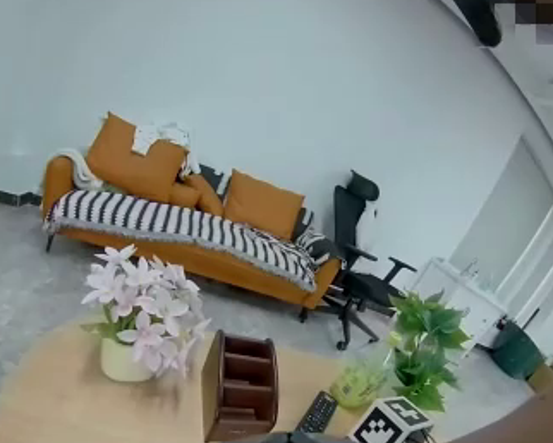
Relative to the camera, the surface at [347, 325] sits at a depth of 165 centimetres.
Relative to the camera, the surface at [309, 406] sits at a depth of 45 centimetres.
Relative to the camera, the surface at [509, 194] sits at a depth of 237 centimetres.
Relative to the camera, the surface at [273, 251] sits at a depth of 156 centimetres.
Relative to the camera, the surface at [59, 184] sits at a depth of 118 centimetres.
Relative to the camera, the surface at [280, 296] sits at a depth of 152 centimetres.
